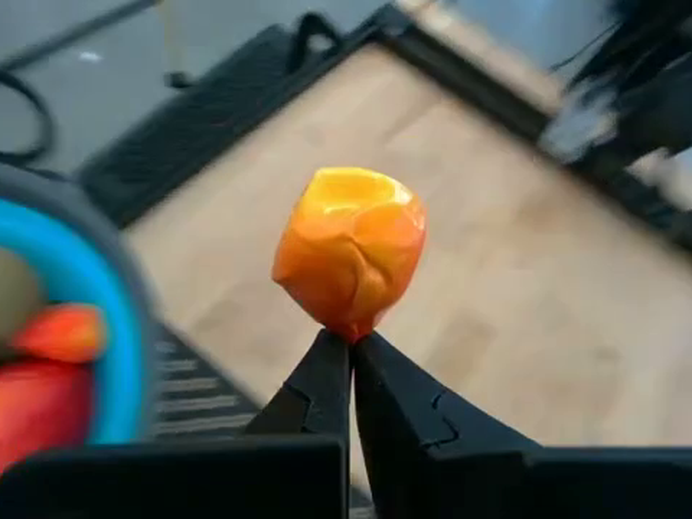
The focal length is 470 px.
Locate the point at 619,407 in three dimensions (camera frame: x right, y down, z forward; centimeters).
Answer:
(28.5, 15.5, 50.9)

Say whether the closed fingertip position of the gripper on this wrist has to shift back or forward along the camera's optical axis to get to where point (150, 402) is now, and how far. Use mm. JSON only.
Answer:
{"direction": "forward", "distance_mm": 70}

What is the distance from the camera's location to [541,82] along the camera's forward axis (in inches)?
29.27

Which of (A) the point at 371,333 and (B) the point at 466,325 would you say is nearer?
(A) the point at 371,333

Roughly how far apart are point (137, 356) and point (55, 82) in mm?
1696

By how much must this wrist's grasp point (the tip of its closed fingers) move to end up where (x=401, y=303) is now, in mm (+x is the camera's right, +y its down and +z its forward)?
(56, 25, 380)

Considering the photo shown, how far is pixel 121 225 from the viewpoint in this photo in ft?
1.402

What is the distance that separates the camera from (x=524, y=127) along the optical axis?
0.666 meters

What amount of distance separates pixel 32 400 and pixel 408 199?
0.182 metres

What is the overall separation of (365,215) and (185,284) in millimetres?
366

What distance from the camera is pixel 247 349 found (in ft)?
1.366

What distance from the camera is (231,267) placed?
0.450 meters

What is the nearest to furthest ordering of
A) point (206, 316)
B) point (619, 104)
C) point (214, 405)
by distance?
point (214, 405), point (206, 316), point (619, 104)

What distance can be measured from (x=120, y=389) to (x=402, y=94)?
0.562 metres

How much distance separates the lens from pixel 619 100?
0.615 metres

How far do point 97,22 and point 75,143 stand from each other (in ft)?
1.962

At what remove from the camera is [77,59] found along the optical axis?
5.118ft

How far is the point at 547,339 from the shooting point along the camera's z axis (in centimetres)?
52.3

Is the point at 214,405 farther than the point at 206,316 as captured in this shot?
No

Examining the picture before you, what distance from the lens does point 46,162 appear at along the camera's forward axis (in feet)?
4.401

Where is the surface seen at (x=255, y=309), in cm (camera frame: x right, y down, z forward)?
(-8.6, 4.7, 43.7)

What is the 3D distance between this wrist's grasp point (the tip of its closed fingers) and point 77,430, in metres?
0.157

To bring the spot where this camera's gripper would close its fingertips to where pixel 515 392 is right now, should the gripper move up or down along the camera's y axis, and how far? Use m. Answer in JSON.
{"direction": "down", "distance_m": 0.113}

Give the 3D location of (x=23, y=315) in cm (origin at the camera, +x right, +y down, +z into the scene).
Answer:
(-14.4, 2.5, 19.5)

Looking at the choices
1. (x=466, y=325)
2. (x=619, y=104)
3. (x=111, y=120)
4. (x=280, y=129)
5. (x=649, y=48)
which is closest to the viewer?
(x=466, y=325)

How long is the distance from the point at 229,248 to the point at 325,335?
1.238ft

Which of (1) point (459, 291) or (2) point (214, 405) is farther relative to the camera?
(1) point (459, 291)
